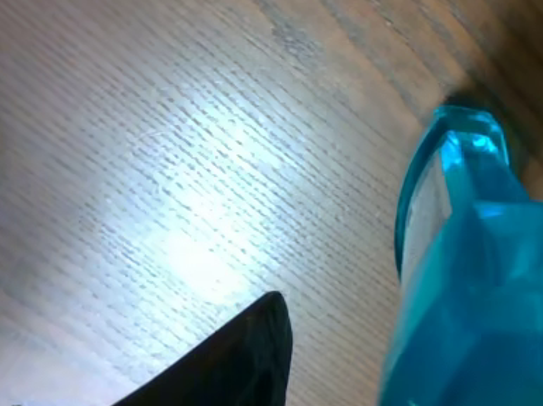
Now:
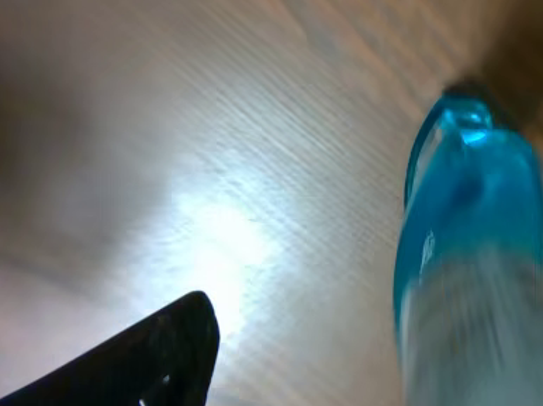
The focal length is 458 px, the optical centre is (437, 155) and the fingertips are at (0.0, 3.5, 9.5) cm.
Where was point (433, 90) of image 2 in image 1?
[434, 95]
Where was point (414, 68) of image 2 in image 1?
[408, 66]
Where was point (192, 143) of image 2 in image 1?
[133, 158]
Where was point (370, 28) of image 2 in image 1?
[353, 16]
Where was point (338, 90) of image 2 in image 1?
[313, 95]
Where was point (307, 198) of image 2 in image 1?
[276, 225]
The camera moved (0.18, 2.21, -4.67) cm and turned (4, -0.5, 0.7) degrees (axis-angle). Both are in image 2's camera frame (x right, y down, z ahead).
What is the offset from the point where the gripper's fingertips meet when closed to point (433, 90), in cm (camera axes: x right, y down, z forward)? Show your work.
Same point in image 1: (434, 95)
Lens distortion: small
Corrected for the turn = (434, 95) rotated by (-4, 0.5, -0.7) degrees = (437, 127)
Shift in y = 127 - 90 = 37 px
Pixels from centre = 127 - 155 = -28 px
Depth = (focal length * move down - pixels from centre * move ahead) / shift = (458 * 2.21 - (-28) * (-4.67)) / 37 = (1012.18 - 130.76) / 37 = 881.42 / 37 = 23.8 cm
Right of the camera = (x - centre x) * depth / focal length = (433 - 437) * 23.8 / 458 = -0.2 cm
Down from the camera = (y - centre y) * depth / focal length = (90 - 155) * 23.8 / 458 = -3.4 cm
Offset = (right, down, depth) - fingertips = (-0.2, -3.4, 23.8) - (0.0, 3.5, 9.5) = (-0.2, -6.9, 14.3) cm
Between the fingers? no
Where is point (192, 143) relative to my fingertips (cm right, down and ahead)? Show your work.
Same point in image 1: (133, 158)
Lens distortion: small
Corrected for the turn = (133, 158) rotated by (-4, 0.5, -0.7) degrees = (138, 194)
Shift in x = 138 - 192 = -54 px
Pixels from centre = 138 - 437 = -299 px
Depth = (focal length * move right - pixels from centre * move ahead) / shift = (458 * 0.18 - (-299) * (-4.67)) / (-54) = (82.44 - 1396.33) / (-54) = -1313.89 / (-54) = 24.3 cm
Right of the camera ~ -13.1 cm
Down from the camera ~ -0.6 cm
Offset = (right, down, depth) - fingertips = (-13.1, -0.6, 24.3) - (0.0, 3.5, 9.5) = (-13.1, -4.1, 14.8) cm
Between the fingers? no
